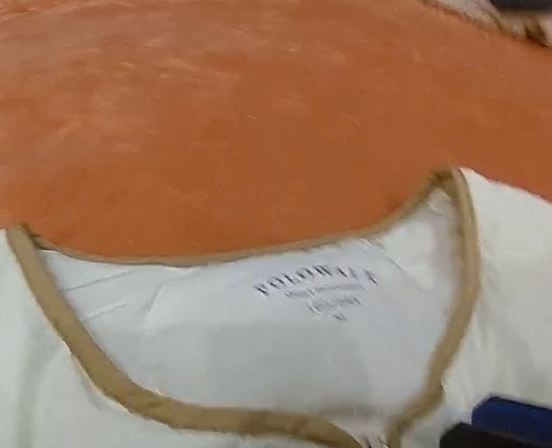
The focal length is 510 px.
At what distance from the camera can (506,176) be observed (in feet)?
0.94

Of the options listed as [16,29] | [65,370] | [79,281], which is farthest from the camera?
[16,29]

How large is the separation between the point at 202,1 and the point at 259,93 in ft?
0.81

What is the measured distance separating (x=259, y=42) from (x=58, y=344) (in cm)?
32.3

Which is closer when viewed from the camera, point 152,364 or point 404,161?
point 152,364

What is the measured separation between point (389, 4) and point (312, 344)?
0.63 m

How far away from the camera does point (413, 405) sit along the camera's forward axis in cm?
13.6

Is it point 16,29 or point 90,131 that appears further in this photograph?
point 16,29

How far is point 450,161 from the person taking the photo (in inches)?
11.09

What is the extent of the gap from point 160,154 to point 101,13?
282 millimetres

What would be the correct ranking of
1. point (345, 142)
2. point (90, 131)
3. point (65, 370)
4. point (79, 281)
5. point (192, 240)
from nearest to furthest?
1. point (65, 370)
2. point (79, 281)
3. point (192, 240)
4. point (90, 131)
5. point (345, 142)

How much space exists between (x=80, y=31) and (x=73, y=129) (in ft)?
0.61

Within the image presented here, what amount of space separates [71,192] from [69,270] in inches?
2.18

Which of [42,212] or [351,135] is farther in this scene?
[351,135]

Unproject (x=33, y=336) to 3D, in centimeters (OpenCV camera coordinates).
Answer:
(-6.3, 2.8, 12.2)

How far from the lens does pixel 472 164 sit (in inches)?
11.26

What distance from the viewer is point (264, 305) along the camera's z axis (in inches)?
5.91

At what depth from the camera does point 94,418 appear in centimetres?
11.2

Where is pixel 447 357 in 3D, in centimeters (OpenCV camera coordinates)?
(5.4, 3.7, 14.8)

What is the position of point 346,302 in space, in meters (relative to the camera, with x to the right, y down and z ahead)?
(0.022, 0.023, 0.155)

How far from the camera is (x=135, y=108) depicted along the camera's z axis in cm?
26.8

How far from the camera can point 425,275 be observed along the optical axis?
0.17 metres

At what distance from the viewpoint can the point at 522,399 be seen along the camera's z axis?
136mm
